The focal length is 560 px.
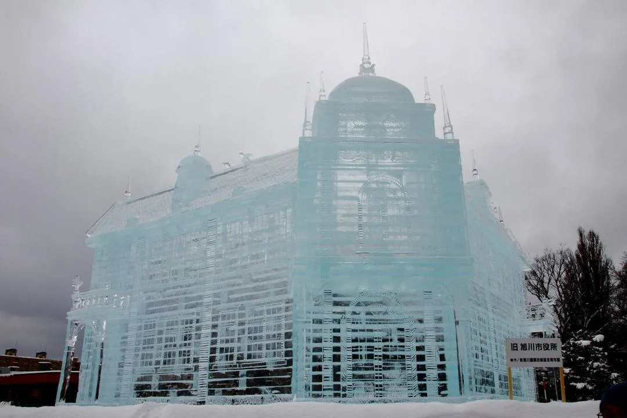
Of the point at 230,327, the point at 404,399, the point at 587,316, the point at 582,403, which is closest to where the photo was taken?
the point at 582,403

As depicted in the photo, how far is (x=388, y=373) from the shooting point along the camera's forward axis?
1864 centimetres

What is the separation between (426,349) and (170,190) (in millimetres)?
16259

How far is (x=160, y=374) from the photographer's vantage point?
24672 millimetres

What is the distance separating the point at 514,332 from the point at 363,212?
1384 centimetres

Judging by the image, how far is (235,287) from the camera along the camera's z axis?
23375mm

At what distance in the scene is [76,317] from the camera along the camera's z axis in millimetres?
27953

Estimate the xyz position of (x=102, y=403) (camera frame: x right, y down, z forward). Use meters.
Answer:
(-9.89, 9.10, 26.38)

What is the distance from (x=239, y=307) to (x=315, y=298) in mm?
5004

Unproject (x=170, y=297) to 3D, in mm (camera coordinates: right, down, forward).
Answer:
(-6562, 4060, 25797)

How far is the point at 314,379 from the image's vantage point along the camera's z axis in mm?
18391

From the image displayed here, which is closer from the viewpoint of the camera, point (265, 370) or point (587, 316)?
point (265, 370)

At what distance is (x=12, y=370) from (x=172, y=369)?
33726 mm

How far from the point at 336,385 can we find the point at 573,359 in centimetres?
2083

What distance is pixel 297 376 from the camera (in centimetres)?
1850

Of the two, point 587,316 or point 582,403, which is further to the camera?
point 587,316

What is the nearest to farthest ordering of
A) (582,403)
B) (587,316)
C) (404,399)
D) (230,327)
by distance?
1. (582,403)
2. (404,399)
3. (230,327)
4. (587,316)

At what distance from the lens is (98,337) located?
28.0m

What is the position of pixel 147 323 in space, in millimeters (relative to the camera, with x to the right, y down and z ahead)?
(-7802, 5351, 26391)

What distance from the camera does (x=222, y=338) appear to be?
23031 millimetres

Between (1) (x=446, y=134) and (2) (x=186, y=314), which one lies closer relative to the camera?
(1) (x=446, y=134)

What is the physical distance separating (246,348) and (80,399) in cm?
1128

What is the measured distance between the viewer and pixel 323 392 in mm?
18250
